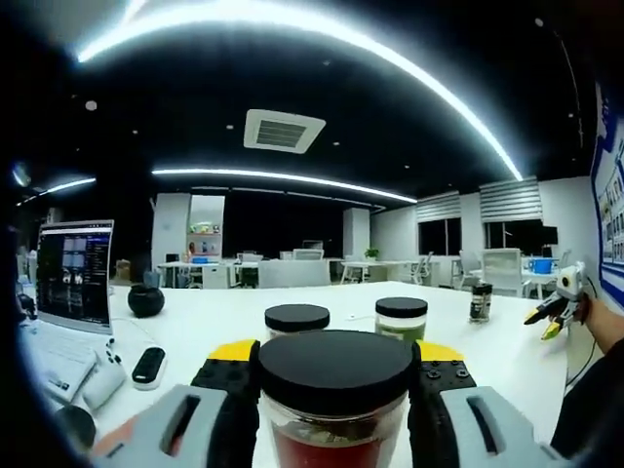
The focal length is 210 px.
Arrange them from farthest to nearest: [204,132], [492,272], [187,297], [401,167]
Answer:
[401,167]
[204,132]
[492,272]
[187,297]

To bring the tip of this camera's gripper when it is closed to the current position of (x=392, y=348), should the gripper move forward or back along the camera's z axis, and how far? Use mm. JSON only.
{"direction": "back", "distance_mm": 30}

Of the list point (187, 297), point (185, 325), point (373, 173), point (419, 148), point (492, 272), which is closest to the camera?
point (185, 325)

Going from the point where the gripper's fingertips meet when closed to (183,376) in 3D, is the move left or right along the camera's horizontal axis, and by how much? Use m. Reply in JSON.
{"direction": "left", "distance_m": 0.220}

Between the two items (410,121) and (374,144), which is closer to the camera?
(410,121)

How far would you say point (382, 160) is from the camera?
3.236m

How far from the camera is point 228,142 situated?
2454 mm

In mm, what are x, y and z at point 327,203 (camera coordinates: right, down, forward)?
(-43, -1382, 5985)

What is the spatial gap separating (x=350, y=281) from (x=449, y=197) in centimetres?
330.9

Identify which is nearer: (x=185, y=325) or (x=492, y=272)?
(x=185, y=325)

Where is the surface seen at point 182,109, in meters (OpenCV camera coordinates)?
(-1.680, -1.619, 1.496)

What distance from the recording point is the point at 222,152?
268.5 cm

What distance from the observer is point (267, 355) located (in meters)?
0.084

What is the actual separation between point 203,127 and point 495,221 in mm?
5564

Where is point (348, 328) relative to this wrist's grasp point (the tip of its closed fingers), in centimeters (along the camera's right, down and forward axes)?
(5.4, 15.1, 38.3)

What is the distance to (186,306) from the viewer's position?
0.575 metres

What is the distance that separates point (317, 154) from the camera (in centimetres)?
308.6

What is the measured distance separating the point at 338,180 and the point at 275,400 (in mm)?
4464

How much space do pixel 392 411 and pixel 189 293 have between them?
971 millimetres

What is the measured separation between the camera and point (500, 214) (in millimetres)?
3254

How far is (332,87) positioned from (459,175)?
326.1 centimetres

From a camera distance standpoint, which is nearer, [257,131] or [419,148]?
[257,131]

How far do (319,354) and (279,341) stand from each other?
26 millimetres

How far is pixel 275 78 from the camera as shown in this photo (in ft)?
4.553

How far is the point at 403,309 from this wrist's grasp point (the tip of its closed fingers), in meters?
0.179

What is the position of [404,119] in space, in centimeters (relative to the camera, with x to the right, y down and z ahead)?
(93.3, -161.5, 205.0)

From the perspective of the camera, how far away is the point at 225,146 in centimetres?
253.1
